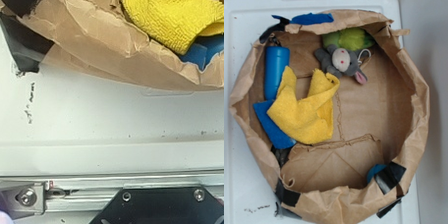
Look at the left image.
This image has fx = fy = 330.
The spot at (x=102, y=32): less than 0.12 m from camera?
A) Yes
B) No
B

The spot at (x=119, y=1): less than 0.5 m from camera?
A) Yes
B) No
A

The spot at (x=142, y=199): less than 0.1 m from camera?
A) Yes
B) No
B

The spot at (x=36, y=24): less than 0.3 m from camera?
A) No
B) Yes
B

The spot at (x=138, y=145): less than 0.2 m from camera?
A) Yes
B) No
B

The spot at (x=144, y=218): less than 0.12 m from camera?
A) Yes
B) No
B

